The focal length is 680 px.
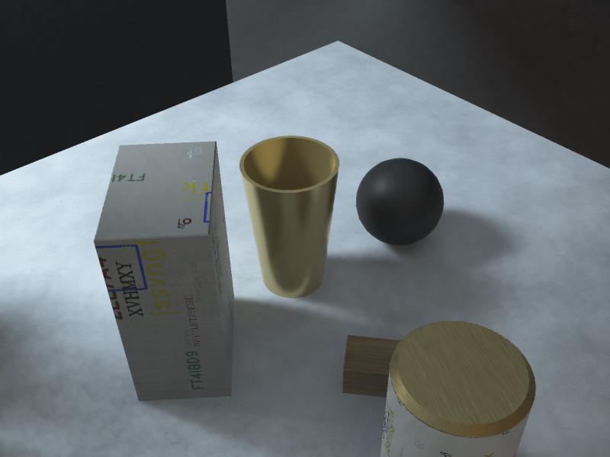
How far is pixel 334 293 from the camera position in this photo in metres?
0.547

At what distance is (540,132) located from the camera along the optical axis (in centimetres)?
202.7

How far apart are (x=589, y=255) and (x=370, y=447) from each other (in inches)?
10.54

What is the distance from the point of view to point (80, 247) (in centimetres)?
59.3

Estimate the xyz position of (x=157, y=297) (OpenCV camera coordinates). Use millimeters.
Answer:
(-88, 41, 406)

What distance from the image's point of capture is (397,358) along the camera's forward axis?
1.174 feet

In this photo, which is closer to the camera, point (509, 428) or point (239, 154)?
point (509, 428)

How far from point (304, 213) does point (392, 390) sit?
0.165 meters

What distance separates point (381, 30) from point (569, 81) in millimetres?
719

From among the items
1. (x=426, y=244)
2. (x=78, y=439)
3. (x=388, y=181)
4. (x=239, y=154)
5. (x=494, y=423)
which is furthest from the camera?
(x=239, y=154)

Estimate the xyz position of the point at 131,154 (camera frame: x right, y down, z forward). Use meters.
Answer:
(-0.111, -0.047, 0.438)

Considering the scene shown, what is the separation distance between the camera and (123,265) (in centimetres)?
38.8

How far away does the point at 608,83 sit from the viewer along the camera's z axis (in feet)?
7.373

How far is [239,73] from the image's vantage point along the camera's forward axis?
7.659 feet

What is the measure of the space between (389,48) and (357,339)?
213.5 centimetres

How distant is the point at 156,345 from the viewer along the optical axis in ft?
1.423

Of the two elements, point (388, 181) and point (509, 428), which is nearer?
point (509, 428)

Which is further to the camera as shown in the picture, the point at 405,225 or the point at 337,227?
the point at 337,227

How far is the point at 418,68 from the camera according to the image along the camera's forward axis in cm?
234.3

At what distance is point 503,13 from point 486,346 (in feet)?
8.501

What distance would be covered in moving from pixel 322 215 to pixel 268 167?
0.209 feet

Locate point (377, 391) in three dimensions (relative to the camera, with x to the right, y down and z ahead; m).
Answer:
(0.049, 0.112, 0.467)

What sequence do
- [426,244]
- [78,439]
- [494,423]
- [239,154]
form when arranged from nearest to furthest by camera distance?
1. [494,423]
2. [78,439]
3. [426,244]
4. [239,154]
